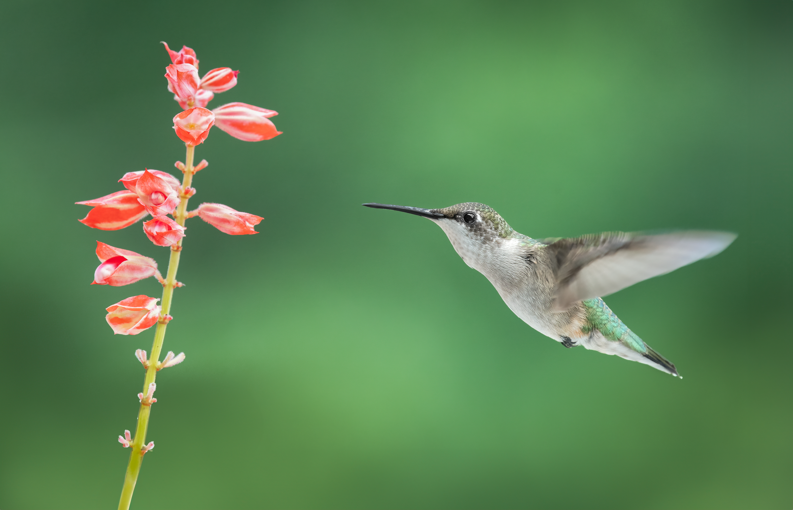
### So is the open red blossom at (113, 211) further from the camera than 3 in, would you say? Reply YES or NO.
YES

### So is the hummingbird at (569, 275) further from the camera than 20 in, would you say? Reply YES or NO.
NO

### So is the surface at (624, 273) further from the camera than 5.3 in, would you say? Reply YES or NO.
YES

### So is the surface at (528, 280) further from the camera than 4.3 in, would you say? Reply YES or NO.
YES

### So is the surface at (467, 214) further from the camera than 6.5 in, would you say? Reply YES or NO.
YES

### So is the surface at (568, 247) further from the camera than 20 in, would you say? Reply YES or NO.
NO

